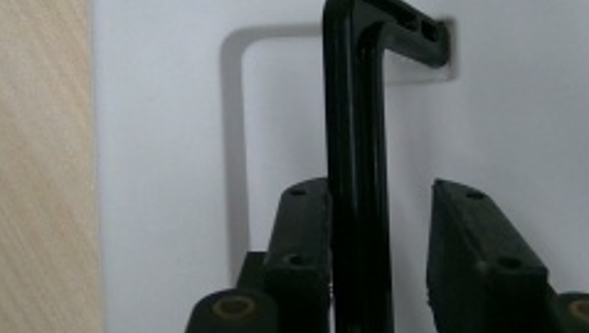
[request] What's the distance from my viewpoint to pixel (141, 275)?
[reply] 138 millimetres.
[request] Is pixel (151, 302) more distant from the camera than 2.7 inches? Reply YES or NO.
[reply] YES.
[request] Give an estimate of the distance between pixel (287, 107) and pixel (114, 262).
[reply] 59 millimetres.
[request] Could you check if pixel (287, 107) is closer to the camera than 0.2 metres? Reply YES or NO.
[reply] YES.
